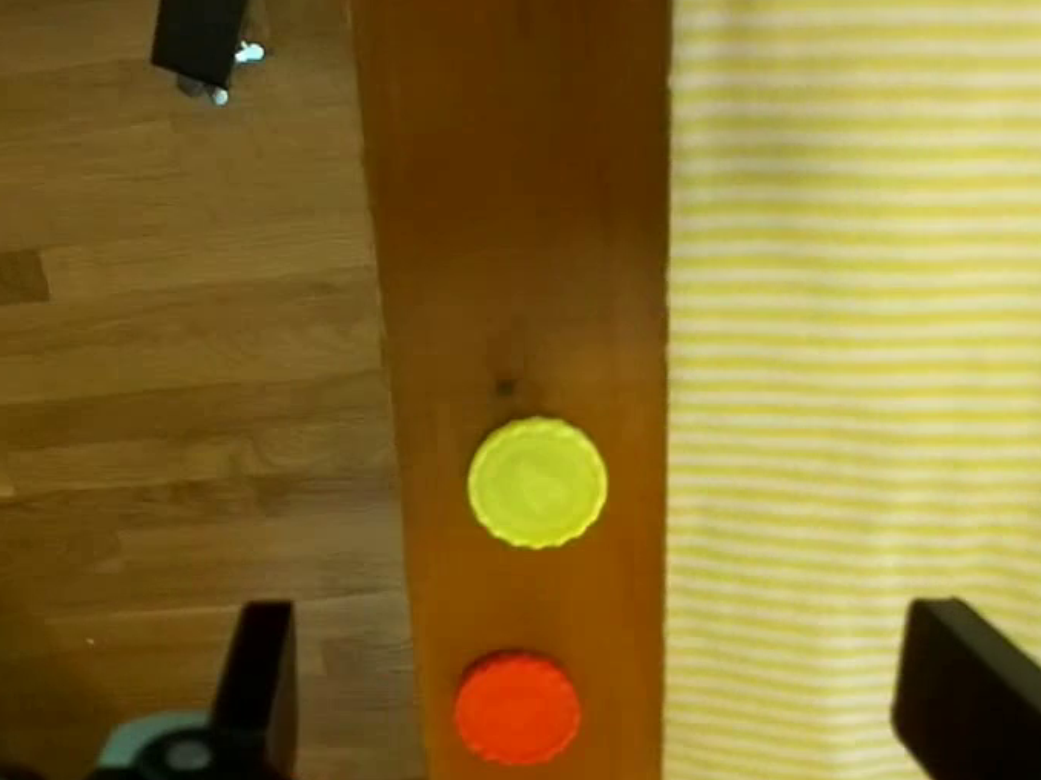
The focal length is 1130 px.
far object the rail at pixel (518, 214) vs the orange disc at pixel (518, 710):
orange disc
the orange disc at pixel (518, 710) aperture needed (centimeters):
3.3
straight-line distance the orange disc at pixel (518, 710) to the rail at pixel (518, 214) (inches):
5.0
